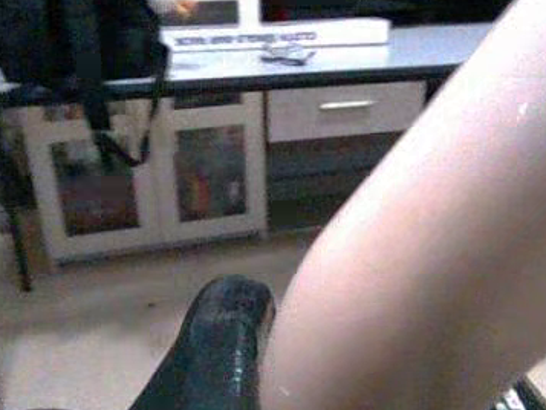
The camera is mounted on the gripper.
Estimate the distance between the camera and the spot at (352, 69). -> 111.8 cm
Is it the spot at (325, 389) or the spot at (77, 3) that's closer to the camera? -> the spot at (325, 389)
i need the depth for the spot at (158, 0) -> 107.2 cm
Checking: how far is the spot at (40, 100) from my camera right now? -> 104.1 cm
